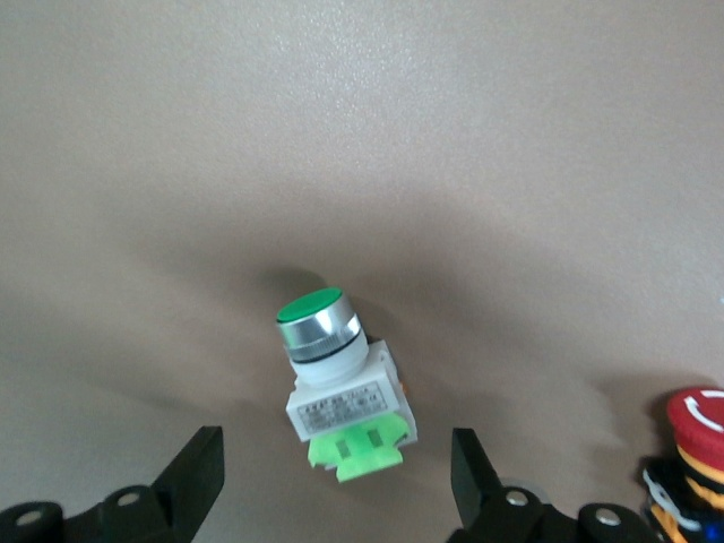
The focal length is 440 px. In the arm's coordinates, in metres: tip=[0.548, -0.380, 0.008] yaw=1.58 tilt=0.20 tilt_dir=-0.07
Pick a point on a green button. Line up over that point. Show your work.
Green button: pixel (336, 379)
Going straight down, the gripper lands at: (338, 442)
Error right in the image ~ 0.001 m
Error up in the image ~ 0.031 m
Image right, in the arm's axes = (cos(yaw), sin(yaw)) = (cos(1.58), sin(1.58)) = (-0.009, 1.000)
Image up, in the arm's axes = (-sin(yaw), cos(yaw)) = (-1.000, -0.009)
Move = error right * image right + error up * image up = 0.001 * (-0.009, 1.000) + 0.031 * (-1.000, -0.009) = (-0.031, 0.001) m
Target = tip + move = (0.548, -0.380) + (-0.031, 0.001) = (0.517, -0.379) m
Length of the move = sqrt((-0.031)**2 + 0.001**2) = 0.031 m
Lined up before the move (within 0.02 m)? 0.031 >= 0.02, so no
